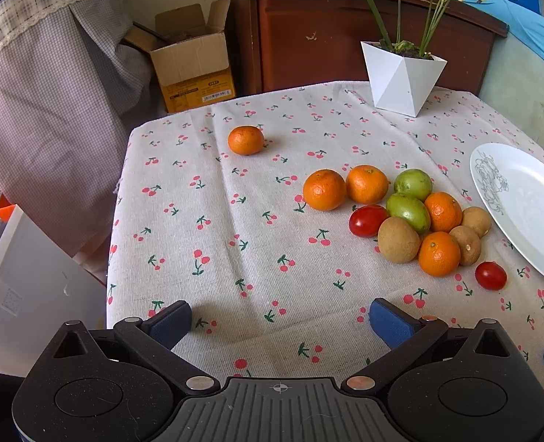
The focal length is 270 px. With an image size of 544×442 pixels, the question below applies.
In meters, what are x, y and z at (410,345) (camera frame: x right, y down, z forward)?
(0.043, 0.039, 0.072)

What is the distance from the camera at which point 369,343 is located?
136mm

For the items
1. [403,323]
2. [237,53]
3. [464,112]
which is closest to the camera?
[403,323]

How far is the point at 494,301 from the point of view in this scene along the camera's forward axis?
142mm

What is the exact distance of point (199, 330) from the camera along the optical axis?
5.69 inches

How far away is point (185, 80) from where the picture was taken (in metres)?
0.42

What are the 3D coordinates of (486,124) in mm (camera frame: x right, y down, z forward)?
(326, -156, 308)

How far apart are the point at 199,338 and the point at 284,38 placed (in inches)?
13.25

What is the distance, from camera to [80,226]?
40.4 cm

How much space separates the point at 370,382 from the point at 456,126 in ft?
1.22

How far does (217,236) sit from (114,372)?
13.4 centimetres

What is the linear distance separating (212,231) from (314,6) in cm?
29.5

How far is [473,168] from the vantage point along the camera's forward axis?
212 mm

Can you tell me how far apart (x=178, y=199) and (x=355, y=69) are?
0.31m

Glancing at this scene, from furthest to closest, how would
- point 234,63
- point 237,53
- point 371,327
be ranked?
point 234,63 > point 237,53 > point 371,327

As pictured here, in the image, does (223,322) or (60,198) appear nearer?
(223,322)

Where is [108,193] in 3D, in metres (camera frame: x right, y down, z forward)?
(-0.278, -0.050, 0.407)

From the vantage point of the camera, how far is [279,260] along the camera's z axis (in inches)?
6.87

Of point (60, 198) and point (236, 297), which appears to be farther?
point (60, 198)

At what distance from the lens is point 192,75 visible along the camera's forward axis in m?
0.40

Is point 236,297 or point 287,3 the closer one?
point 236,297

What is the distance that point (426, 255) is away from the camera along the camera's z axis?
0.506ft

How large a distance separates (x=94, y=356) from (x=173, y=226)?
5.56 inches
